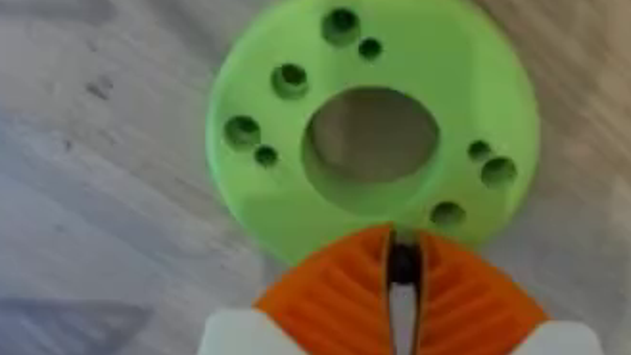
In three-dimensional space, how far apart are the spot at column 179, row 271 and the spot at column 217, row 152? Reply in plain English. I'd say 5.2 cm.
In three-dimensional space, how far apart are the spot at column 562, row 79 and the green disc seen at column 279, row 118? Reply in plain English. I'd say 8.0 cm.
In three-dimensional space, how far apart are the spot at column 587, row 313 and the spot at column 323, row 33? Reply in plain English. I'd say 13.0 cm.
In three-dimensional space, how far apart are the spot at column 156, row 6 and the spot at column 248, row 236? Reply in plain English. I'd say 7.5 cm.
the spot at column 179, row 271 or the green disc seen at column 279, row 118 nearer to camera
Reply in plain English. Closer: the green disc seen at column 279, row 118
how much farther is the spot at column 248, row 236 compared to the spot at column 156, row 6
Reply in plain English. My estimate is 3.2 cm.
From the camera's viewpoint, is the spot at column 562, row 79 closer in than the spot at column 587, row 313? yes
Give me the depth of the spot at column 323, row 33. Reply in plain English. I'd estimate 18.8 cm.
